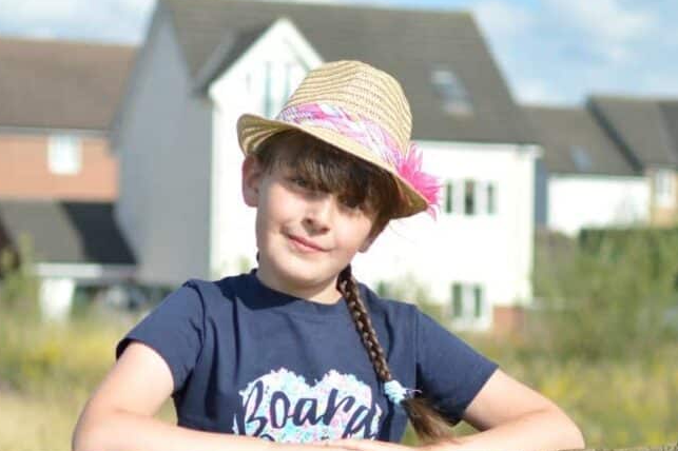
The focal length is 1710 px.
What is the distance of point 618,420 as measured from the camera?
15657 millimetres

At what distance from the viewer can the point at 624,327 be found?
2341 centimetres

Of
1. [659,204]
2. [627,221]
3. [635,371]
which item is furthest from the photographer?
[659,204]

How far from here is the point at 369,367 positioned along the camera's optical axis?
3.35 meters

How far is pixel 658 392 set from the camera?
17.7 meters

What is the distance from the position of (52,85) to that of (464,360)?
66.2 meters

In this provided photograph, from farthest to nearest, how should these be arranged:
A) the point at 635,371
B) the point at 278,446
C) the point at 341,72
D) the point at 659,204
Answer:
the point at 659,204 > the point at 635,371 > the point at 341,72 > the point at 278,446

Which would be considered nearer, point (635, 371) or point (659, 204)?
point (635, 371)

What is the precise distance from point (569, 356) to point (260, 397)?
2082 centimetres

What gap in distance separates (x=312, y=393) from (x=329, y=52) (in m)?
43.8

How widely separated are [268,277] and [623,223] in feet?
73.4

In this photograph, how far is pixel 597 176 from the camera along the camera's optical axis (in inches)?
2975

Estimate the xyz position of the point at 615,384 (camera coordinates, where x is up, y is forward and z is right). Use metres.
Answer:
(-1.70, 18.36, 2.95)

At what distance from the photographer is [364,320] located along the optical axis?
11.1 feet

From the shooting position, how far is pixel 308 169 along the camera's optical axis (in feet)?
10.8

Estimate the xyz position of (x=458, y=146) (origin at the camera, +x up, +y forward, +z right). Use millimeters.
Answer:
(2118, 46420, 3211)

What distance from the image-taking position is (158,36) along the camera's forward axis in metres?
48.3

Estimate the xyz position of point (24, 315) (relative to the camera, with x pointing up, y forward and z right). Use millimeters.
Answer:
(-1336, 25131, -4662)

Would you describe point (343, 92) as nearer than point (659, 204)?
Yes

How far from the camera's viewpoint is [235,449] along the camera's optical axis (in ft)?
9.40

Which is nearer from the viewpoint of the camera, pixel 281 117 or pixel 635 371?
pixel 281 117

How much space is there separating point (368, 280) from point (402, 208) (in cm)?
3359

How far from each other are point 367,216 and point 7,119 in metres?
64.1
